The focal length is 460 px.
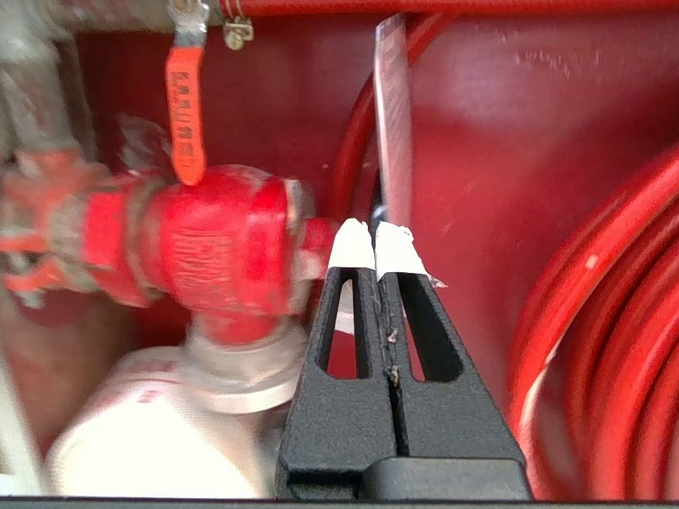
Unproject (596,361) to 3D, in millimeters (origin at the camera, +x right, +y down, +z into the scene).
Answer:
(152, 63, 271)

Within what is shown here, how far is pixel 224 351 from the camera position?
0.989 ft

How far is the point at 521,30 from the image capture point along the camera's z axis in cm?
29.8

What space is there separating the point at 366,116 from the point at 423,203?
0.083m

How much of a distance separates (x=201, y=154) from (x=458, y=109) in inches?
7.25

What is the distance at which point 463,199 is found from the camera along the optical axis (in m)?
0.346

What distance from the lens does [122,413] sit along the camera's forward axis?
34.4 cm

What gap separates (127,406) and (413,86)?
1.048 ft

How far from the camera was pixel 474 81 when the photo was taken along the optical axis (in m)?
0.316

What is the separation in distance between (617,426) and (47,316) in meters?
0.381

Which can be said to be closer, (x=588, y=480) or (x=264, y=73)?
(x=588, y=480)

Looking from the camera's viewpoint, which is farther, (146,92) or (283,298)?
(146,92)

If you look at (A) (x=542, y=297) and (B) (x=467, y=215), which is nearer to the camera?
(A) (x=542, y=297)

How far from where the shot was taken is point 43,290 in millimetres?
316

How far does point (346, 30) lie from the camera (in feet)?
1.030

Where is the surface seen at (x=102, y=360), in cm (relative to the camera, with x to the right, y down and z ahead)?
(-20.8, 9.4, 39.6)

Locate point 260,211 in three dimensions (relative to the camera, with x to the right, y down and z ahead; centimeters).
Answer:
(-4.5, -2.5, 26.0)

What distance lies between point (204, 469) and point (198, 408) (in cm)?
4.6

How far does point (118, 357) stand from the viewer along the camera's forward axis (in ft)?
1.364

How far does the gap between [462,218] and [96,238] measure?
9.99 inches

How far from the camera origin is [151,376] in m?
0.373
